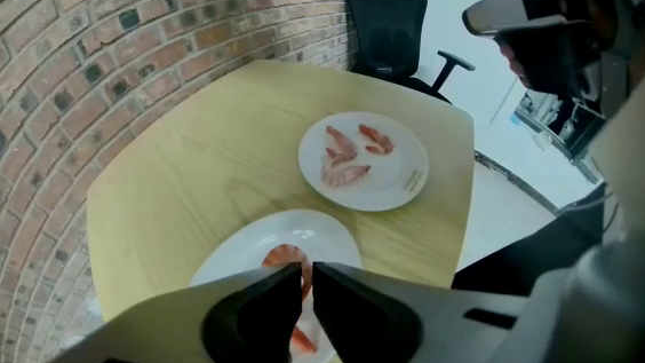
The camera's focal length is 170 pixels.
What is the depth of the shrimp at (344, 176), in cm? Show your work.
Actual size ≈ 4.7 cm
Opposite edges: (321, 176), (364, 176)
Size in pixels = 364 − 321 = 43 px
Distance = focal length × actual size / size in pixels = 170 × 4.7 / 43 = 18.6 cm
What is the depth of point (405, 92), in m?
0.292
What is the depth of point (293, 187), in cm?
19.2
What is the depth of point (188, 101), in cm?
37.7
